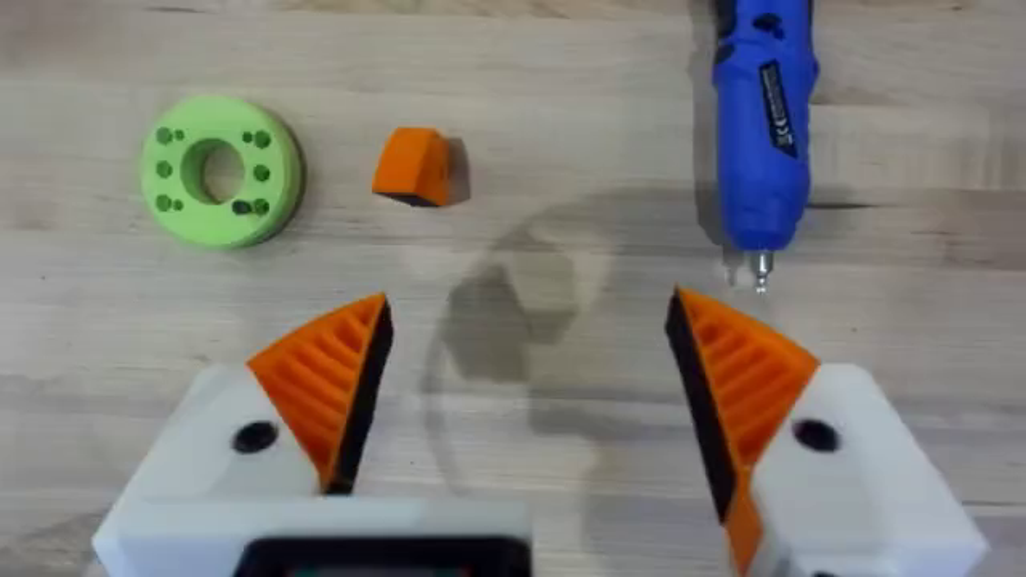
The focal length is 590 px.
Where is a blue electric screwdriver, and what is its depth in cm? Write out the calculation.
Location: (767, 66)
Opposite edges: (719, 146), (807, 146)
Apparent span = 807 - 719 = 88 px
True span ≈ 4.3 cm
Depth = focal length · true span / apparent span = 590 · 4.3 / 88 = 28.8 cm
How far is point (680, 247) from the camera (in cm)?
34.8
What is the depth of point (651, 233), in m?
0.348
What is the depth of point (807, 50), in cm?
30.5
